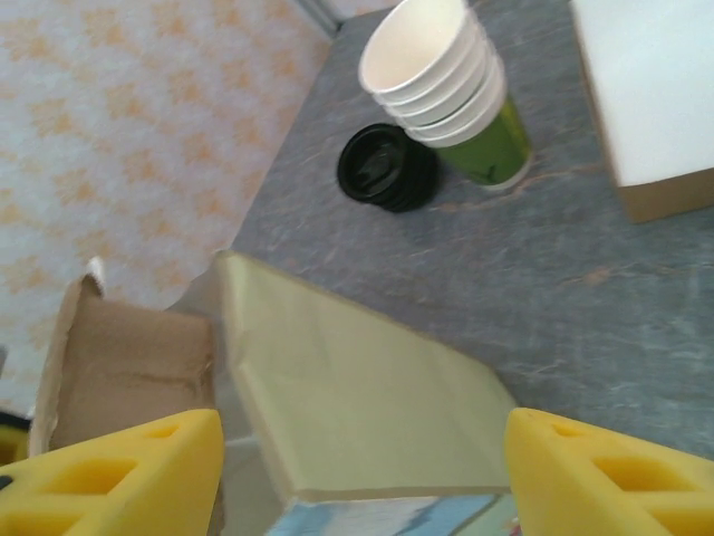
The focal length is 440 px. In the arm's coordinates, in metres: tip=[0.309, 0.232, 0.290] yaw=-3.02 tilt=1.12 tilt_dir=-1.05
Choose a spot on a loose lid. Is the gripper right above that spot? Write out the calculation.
Loose lid: pixel (387, 168)
Where the gripper would land: (627, 485)
Offset right in the picture: about -0.137 m
Offset up in the picture: about 0.310 m
Picture right, in the arm's axes = (cos(yaw), sin(yaw)) = (cos(-3.02), sin(-3.02)) = (-0.993, -0.121)
Picture up, in the arm's axes = (-sin(yaw), cos(yaw)) = (0.121, -0.993)
Move = offset right * picture right + offset up * picture up = -0.137 * (-0.993, -0.121) + 0.310 * (0.121, -0.993) = (0.174, -0.291) m
New position = tip + move = (0.309, 0.232) + (0.174, -0.291) = (0.483, -0.059) m
Distance to move = sqrt(0.174^2 + (-0.291)^2) = 0.339 m
Lined up (within 0.02 m)? 0.339 >= 0.02, so no
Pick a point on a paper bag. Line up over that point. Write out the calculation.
Paper bag: pixel (357, 391)
Where the gripper would land: (627, 485)
Offset right in the picture: about -0.054 m
Offset up in the picture: about 0.029 m
Picture right, in the arm's axes = (cos(yaw), sin(yaw)) = (cos(-3.02), sin(-3.02)) = (-0.993, -0.121)
Picture up, in the arm's axes = (-sin(yaw), cos(yaw)) = (0.121, -0.993)
Move = offset right * picture right + offset up * picture up = -0.054 * (-0.993, -0.121) + 0.029 * (0.121, -0.993) = (0.057, -0.022) m
New position = tip + move = (0.309, 0.232) + (0.057, -0.022) = (0.366, 0.210) m
Distance to move = sqrt(0.057^2 + (-0.022)^2) = 0.061 m
Lined up before moving (within 0.02 m)? 0.061 >= 0.02, so no
